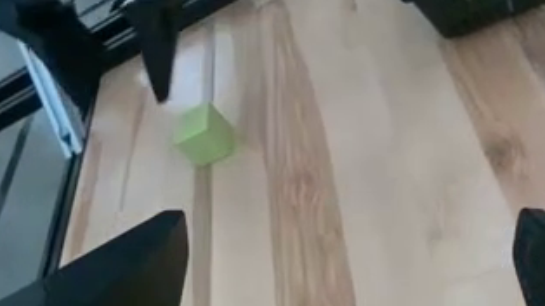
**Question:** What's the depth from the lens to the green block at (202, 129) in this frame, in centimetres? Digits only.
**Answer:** 39.1

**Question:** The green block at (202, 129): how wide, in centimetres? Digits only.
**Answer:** 3.9

